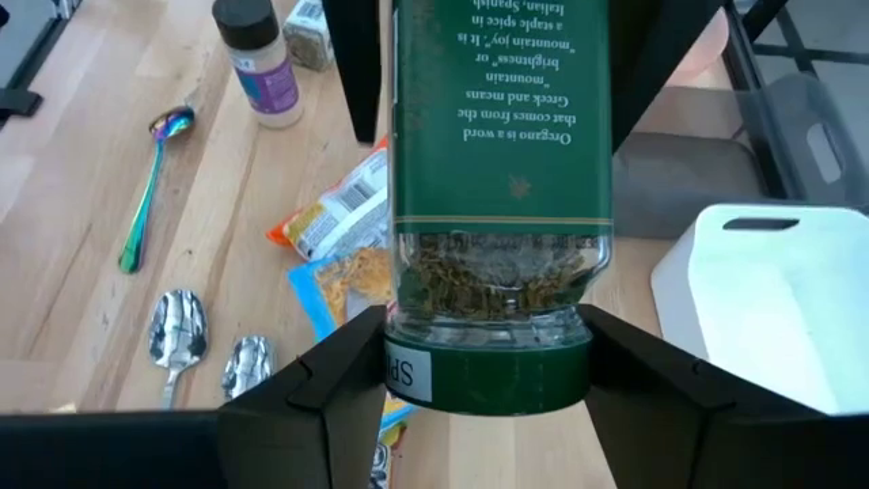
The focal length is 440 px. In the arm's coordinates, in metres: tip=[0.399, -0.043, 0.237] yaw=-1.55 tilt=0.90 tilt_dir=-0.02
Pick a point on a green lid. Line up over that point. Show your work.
Green lid: at (474, 378)
Spot straight below the gripper: (479, 322)
Error right in the picture ≈ -0.005 m
Error up in the picture ≈ -0.021 m
Picture right, in the arm's axes = (cos(yaw), sin(yaw)) = (cos(-1.55), sin(-1.55)) = (0.021, -1.000)
Picture up, in the arm's axes = (-sin(yaw), cos(yaw)) = (1.000, 0.021)
Move = error right · picture right + error up · picture up = -0.005 · (0.021, -1.000) + (-0.021) · (1.000, 0.021) = (-0.021, 0.005) m
Target = tip + move = (0.399, -0.043) + (-0.021, 0.005) = (0.378, -0.038) m
Distance to move = √((-0.021)² + 0.005²) = 0.022 m
Lined up before moving (within 0.02 m)? 0.022 ≥ 0.02, so no
